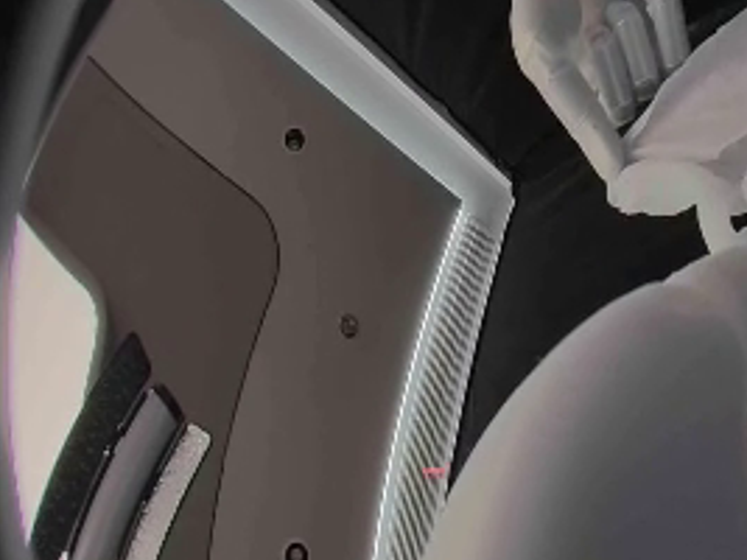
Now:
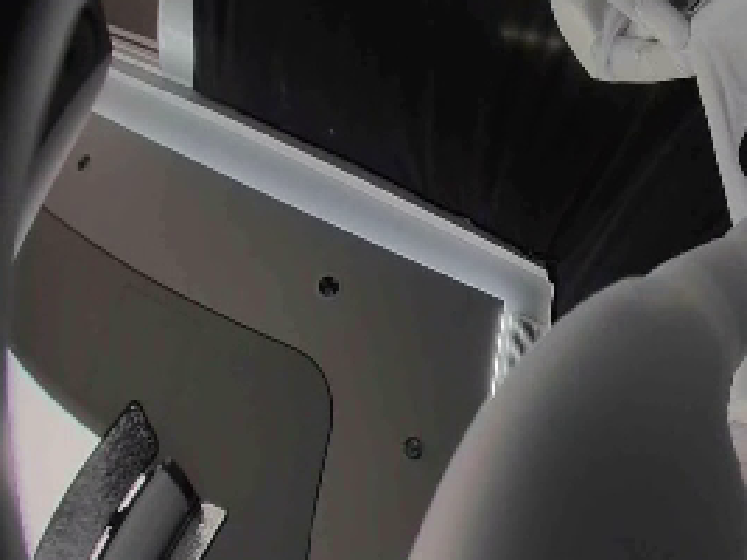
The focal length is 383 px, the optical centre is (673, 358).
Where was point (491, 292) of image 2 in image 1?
[451, 189]
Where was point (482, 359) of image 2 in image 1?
[431, 255]
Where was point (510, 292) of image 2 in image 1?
[470, 195]
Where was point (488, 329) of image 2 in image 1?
[441, 225]
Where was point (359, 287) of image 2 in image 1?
[324, 147]
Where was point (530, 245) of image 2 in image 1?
[501, 152]
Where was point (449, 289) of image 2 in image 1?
[411, 175]
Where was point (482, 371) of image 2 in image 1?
[429, 266]
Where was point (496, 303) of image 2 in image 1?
[454, 202]
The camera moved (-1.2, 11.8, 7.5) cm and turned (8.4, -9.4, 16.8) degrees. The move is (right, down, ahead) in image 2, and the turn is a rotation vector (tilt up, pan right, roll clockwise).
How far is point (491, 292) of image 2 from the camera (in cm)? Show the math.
Match in image 1: (451, 189)
Lens distortion: too large to triangulate
Estimated depth ≈ 138.4 cm
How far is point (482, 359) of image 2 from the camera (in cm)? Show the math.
Match in image 1: (431, 255)
Lens distortion: too large to triangulate
Estimated depth ≈ 127.6 cm
